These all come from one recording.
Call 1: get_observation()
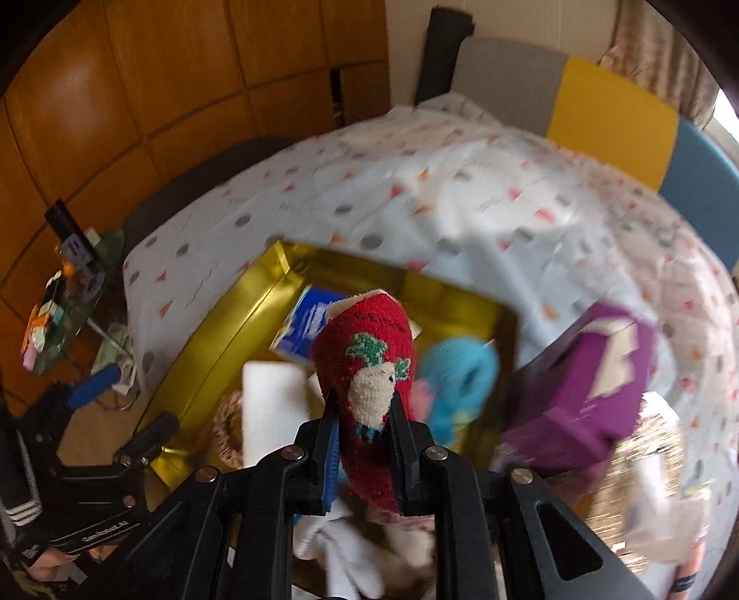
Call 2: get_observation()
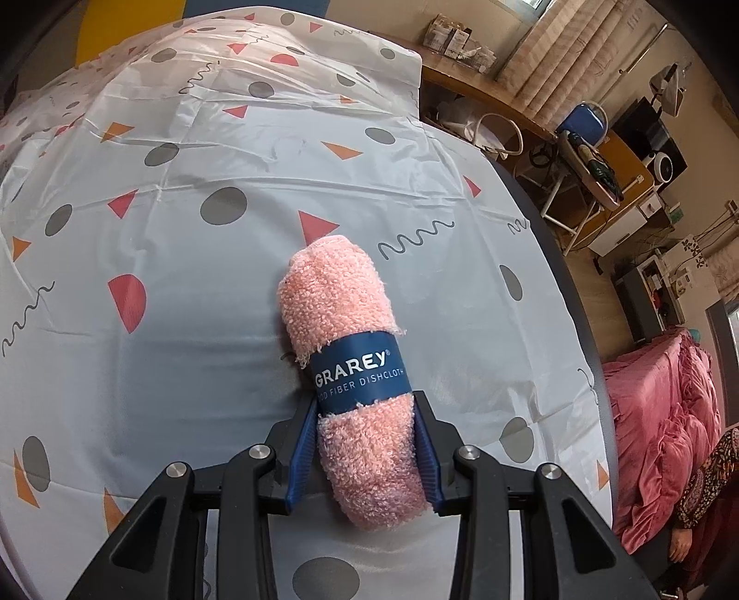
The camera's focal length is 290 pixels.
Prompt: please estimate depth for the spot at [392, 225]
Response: About 7.3 in from the camera.

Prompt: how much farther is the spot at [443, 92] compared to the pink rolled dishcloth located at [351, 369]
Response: The spot at [443, 92] is farther by 18.9 in.

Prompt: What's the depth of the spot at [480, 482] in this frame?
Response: Depth: 2.5 in.

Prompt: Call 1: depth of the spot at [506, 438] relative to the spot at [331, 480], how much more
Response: Just about 3.9 in.

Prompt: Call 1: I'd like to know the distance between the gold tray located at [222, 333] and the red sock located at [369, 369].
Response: My estimate is 9.2 in.

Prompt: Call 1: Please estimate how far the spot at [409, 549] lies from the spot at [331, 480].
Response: Straight line: 5.4 in.

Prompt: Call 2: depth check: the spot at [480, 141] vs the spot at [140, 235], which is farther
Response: I'd go with the spot at [480, 141].

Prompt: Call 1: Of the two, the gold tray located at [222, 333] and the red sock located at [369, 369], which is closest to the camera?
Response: Should be the red sock.

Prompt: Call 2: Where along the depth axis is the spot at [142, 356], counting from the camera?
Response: It's about 4.2 in away.

